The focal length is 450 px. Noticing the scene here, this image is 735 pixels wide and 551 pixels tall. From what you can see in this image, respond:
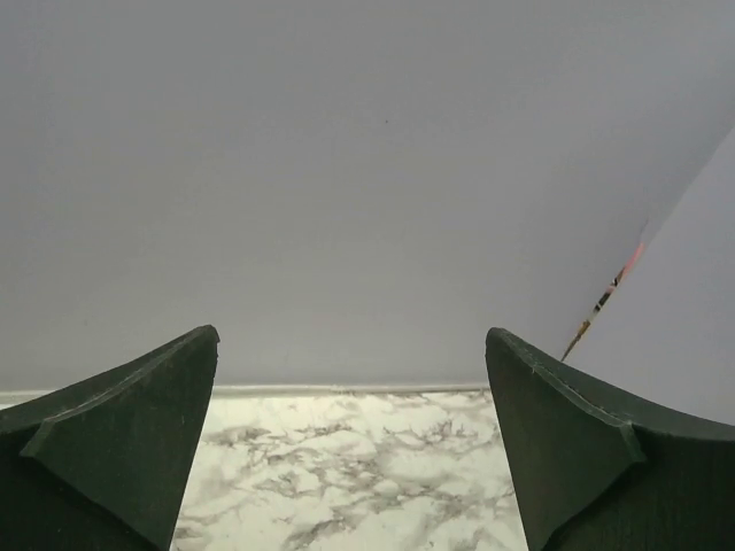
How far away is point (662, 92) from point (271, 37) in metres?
0.61

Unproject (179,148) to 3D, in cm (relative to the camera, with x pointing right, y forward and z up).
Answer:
(-23.2, 54.1, 16.0)

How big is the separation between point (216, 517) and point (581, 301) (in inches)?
32.01

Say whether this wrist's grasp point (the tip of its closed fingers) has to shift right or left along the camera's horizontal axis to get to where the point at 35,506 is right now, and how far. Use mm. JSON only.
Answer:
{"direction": "left", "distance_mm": 46}

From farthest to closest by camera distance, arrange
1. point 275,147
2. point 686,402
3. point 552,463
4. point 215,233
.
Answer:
point 686,402
point 215,233
point 275,147
point 552,463

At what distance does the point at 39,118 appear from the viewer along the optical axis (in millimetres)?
479

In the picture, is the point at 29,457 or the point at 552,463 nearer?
the point at 29,457

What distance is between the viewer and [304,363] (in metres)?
0.82

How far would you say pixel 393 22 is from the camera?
528mm

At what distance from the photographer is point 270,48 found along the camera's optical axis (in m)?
0.51

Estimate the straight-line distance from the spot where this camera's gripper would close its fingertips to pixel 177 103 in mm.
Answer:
476

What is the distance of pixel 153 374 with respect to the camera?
0.10 meters

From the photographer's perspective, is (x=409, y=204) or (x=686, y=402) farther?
(x=686, y=402)

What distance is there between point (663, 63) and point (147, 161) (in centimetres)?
75.1

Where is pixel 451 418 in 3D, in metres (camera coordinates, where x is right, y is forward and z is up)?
(0.160, 0.894, -0.273)

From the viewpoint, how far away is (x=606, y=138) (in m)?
0.73

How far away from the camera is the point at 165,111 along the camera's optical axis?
20.17 inches

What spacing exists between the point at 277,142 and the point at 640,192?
674mm

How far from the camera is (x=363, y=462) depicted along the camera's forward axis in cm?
74.3

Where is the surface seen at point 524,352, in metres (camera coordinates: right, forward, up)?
(0.040, 0.117, -0.019)

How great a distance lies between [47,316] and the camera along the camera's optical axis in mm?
614

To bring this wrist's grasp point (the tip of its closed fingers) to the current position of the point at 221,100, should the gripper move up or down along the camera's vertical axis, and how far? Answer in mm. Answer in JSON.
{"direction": "up", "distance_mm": 230}

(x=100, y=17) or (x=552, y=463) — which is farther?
(x=100, y=17)

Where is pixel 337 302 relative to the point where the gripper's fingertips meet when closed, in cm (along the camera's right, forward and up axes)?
(-5.1, 61.1, -1.7)

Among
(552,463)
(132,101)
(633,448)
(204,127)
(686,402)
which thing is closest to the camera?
(633,448)

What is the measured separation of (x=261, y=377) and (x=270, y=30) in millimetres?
555

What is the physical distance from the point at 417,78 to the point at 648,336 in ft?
2.29
